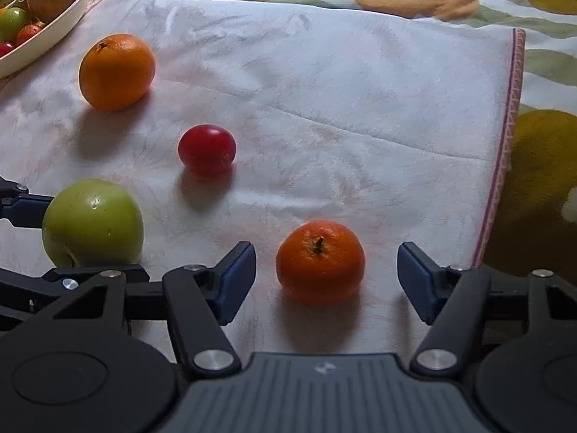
The straight-line distance between the small tangerine located at 320,260 and the small red fruit located at 207,149 is 4 inches.
The nearer to the camera, of the cream oval bowl located at 44,35 and the small red fruit located at 207,149, is the small red fruit.
